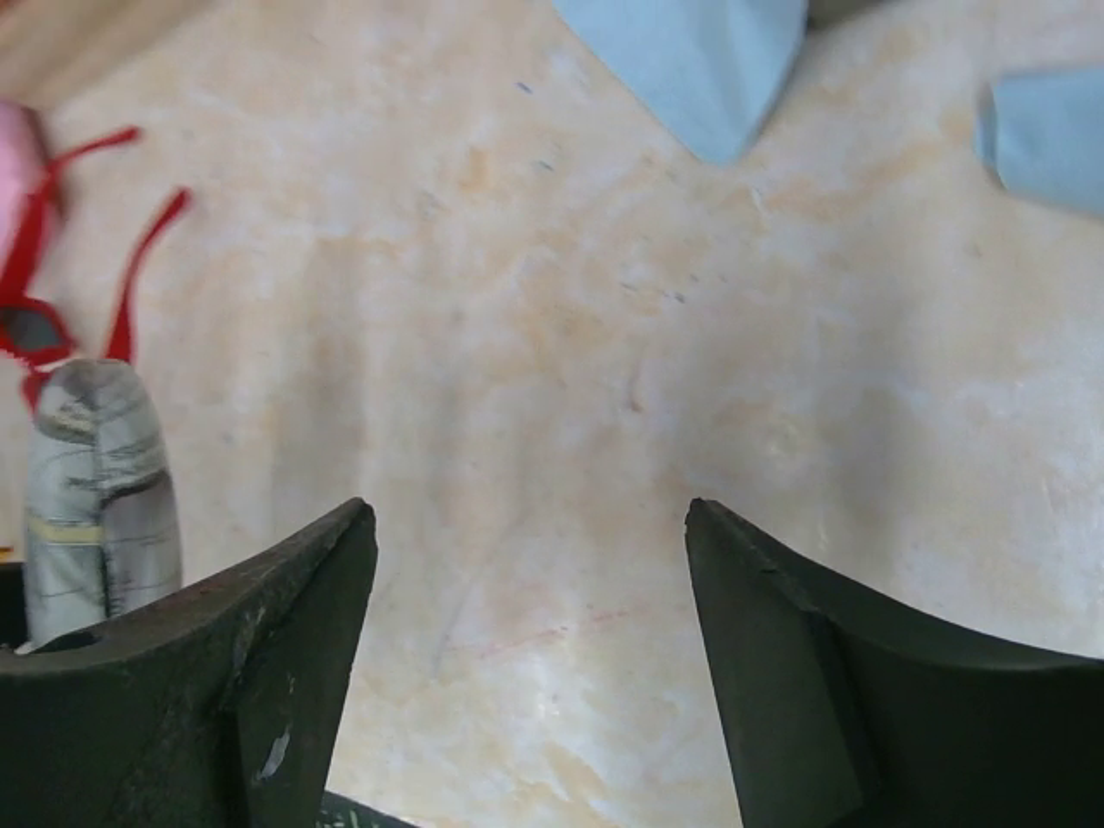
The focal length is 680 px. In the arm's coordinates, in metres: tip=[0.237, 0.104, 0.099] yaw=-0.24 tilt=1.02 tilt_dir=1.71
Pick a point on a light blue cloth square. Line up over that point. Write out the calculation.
Light blue cloth square: pixel (708, 64)
Spot straight below the gripper: (680, 490)
Gap right in the picture ≈ 0.014 m
Gap up in the picture ≈ 0.139 m
Picture right, in the arm's axes = (cos(yaw), sin(yaw)) = (cos(-0.24), sin(-0.24)) = (0.971, -0.238)
Picture up, in the arm's axes = (-sin(yaw), cos(yaw)) = (0.238, 0.971)
Move = gap right × picture right + gap up × picture up = 0.014 × (0.971, -0.238) + 0.139 × (0.238, 0.971) = (0.047, 0.132) m
New position = tip + move = (0.237, 0.104) + (0.047, 0.132) = (0.284, 0.236) m
Distance to move = √(0.047² + 0.132²) = 0.140 m
Lined up already (within 0.02 m)? 0.140 ≥ 0.02, so no
